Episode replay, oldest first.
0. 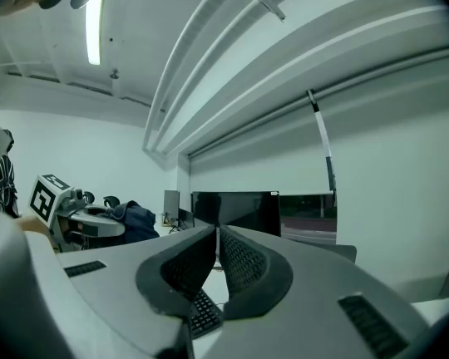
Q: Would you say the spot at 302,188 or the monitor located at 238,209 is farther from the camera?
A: The spot at 302,188.
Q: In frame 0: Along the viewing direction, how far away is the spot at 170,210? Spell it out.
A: Five feet.
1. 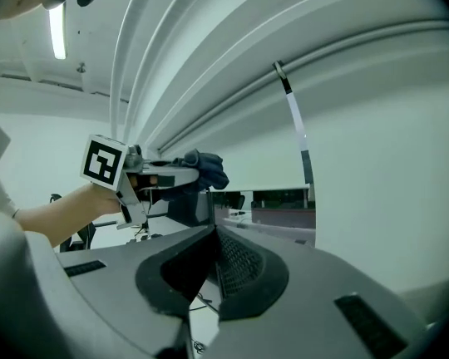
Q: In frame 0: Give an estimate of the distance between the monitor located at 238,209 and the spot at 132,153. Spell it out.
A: Eight feet.
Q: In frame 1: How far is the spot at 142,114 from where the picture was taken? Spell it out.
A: Five feet.
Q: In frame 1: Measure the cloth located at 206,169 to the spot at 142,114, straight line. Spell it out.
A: Seven feet.
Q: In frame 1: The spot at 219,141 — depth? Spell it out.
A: Three feet.
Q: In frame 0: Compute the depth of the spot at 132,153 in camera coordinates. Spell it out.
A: Seven feet.
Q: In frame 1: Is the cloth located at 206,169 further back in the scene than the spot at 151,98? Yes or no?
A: No.
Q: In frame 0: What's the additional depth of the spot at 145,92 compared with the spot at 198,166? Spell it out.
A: One foot.
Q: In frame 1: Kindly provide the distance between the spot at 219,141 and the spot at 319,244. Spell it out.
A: Three feet.
